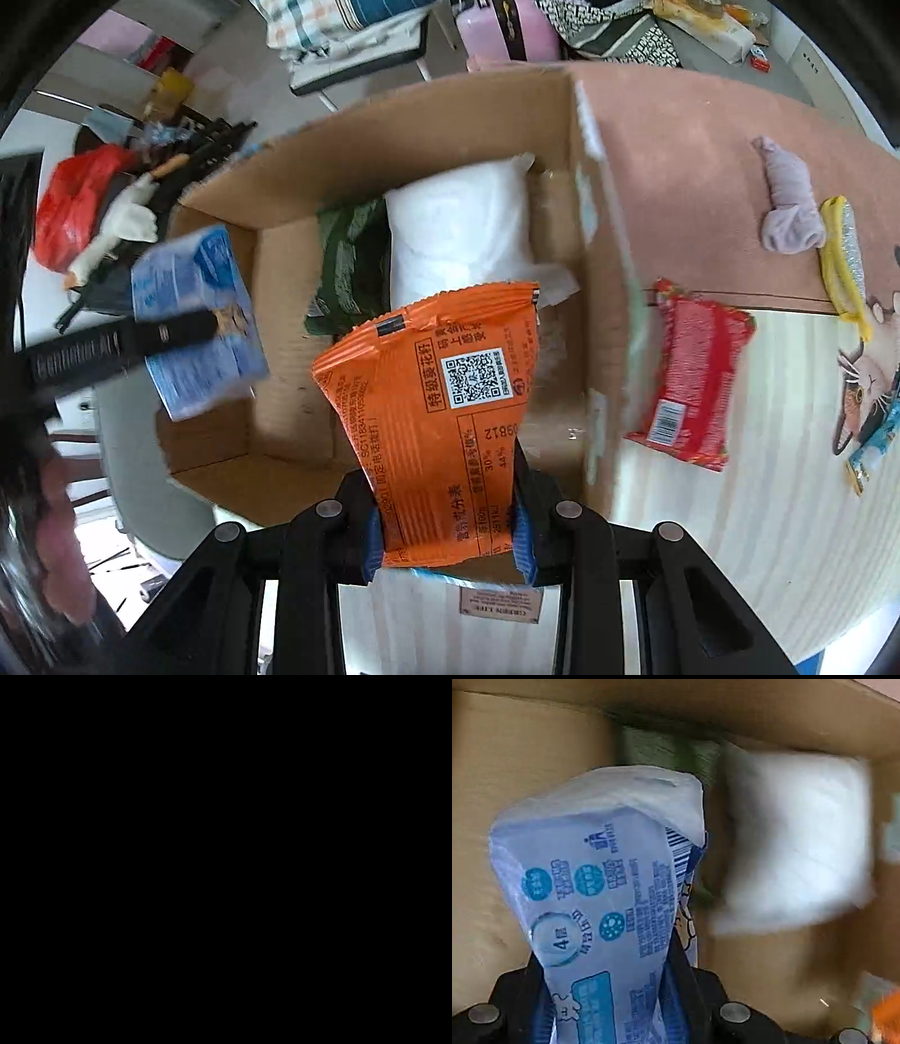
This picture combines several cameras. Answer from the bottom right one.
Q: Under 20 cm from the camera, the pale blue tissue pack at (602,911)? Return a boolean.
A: true
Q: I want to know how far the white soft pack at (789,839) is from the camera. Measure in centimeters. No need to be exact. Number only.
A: 23
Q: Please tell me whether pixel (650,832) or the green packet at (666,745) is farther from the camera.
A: green packet at (666,745)
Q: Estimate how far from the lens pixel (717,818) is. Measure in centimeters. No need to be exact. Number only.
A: 26
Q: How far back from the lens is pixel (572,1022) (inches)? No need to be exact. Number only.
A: 4
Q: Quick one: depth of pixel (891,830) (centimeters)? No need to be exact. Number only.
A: 27
